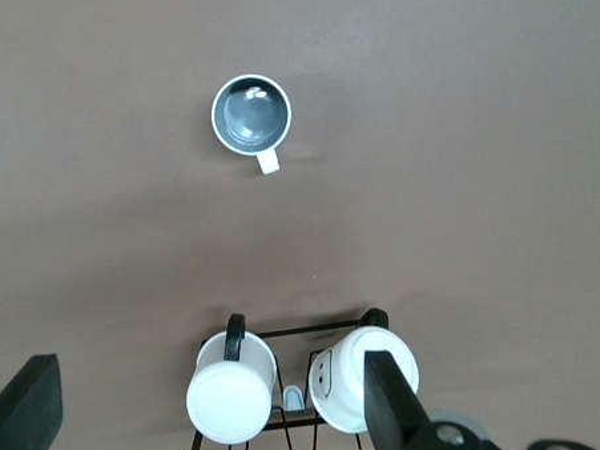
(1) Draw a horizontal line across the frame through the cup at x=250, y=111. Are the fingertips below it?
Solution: yep
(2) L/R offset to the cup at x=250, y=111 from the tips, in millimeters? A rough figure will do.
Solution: right: 19 millimetres
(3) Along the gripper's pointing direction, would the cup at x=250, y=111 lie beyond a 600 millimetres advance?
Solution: nope
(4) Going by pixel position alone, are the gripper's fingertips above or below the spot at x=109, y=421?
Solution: above
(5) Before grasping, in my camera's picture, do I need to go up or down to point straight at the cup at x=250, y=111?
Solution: up
